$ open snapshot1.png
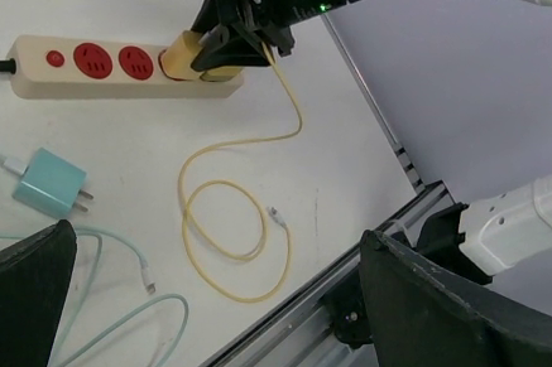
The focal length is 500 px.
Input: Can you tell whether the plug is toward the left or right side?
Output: left
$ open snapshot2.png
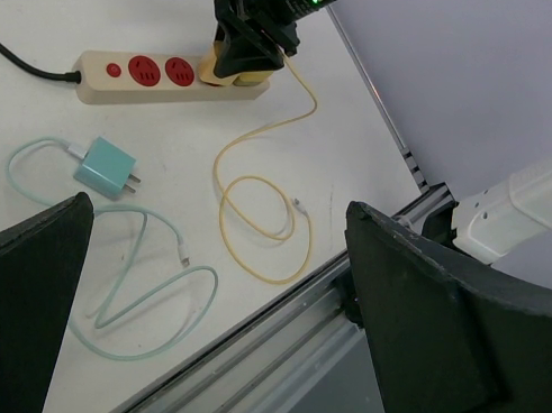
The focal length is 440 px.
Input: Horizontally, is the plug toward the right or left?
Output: left
